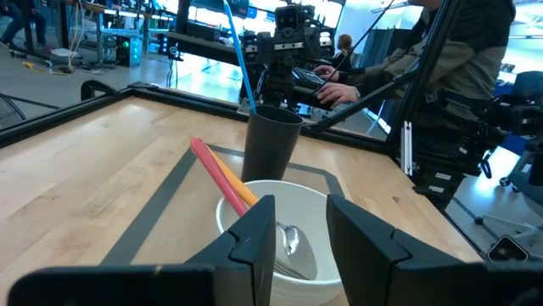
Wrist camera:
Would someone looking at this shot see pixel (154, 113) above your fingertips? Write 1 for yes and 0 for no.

1.

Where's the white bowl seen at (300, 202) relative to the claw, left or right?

Confirmed: right.

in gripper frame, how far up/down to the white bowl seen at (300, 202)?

Go 0.112 meters down.

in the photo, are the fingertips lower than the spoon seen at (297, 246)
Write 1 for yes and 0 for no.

0.

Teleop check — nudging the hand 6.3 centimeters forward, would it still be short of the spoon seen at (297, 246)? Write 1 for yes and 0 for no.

1

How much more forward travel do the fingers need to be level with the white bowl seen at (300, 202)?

Approximately 0.197 meters.

